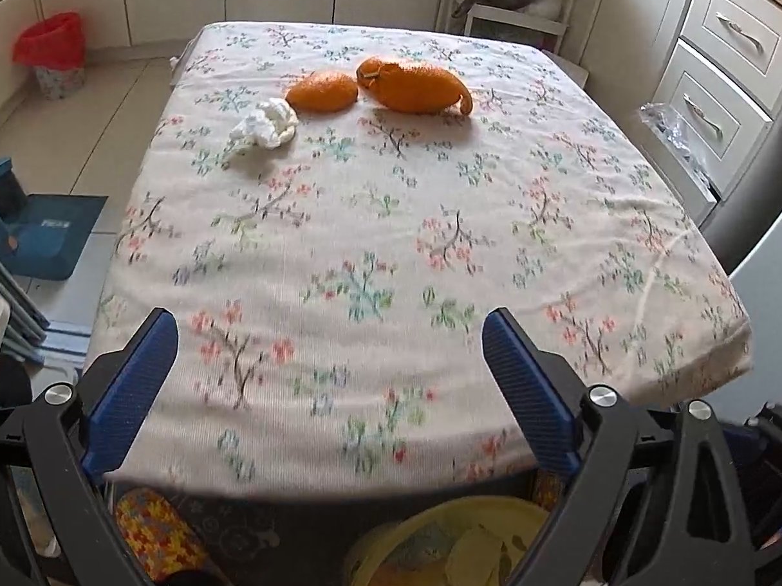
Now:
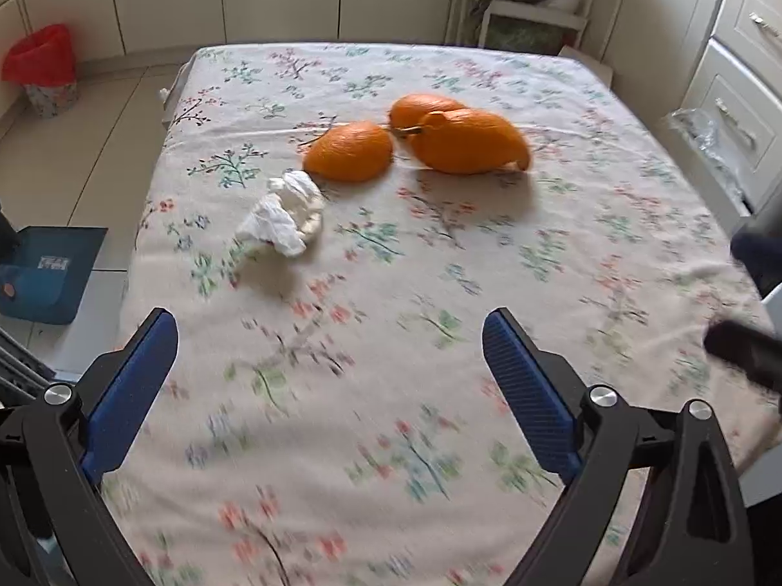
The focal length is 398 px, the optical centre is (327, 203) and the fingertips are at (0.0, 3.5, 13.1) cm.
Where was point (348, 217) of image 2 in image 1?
[317, 133]
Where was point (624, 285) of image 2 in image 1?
[551, 198]
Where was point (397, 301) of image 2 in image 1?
[349, 185]
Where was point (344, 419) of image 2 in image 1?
[300, 255]
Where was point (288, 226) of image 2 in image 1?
[269, 128]
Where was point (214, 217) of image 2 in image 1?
[214, 128]
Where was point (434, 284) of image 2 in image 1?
[381, 178]
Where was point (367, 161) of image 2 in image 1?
[335, 97]
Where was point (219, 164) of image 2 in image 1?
[220, 98]
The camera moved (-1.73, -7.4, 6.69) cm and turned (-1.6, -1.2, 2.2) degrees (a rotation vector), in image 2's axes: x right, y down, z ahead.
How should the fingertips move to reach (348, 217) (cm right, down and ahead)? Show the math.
Match in image 1: (317, 133)
Lens distortion: small
Corrected for the turn = (317, 133) rotated by (1.6, 1.2, -2.2) degrees = (322, 122)
Disparity in y = 122 - 217 = -95 px
Pixels from centre = 122 - 203 = -81 px
Depth = (focal length · move down - pixels from centre · move ahead) / disparity = (398 · (-7.4) - (-81) · 6.69) / (-95) = (-2945.2 - (-541.89)) / (-95) = -2403.31 / (-95) = 25.3 cm
Right of the camera = (x - centre x) · depth / focal length = (348 - 327) · 25.3 / 398 = 1.3 cm
Down from the camera = (y - centre y) · depth / focal length = (217 - 203) · 25.3 / 398 = 0.9 cm
From the fingertips = (right, down, depth) - fingertips = (1.3, 0.9, 25.3) - (0.0, 3.5, 13.1) = (1.3, -2.6, 12.2) cm
Between the fingers? no
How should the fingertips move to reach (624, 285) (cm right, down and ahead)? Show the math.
Match in image 1: (551, 198)
Lens distortion: too large to triangulate
Depth by eye ≈ 21.0 cm
Right of the camera ≈ 20.2 cm
Down from the camera ≈ 5.6 cm
From the fingertips = (right, down, depth) - fingertips = (20.2, 5.6, 21.0) - (0.0, 3.5, 13.1) = (20.2, 2.1, 7.9) cm
Between the fingers? no
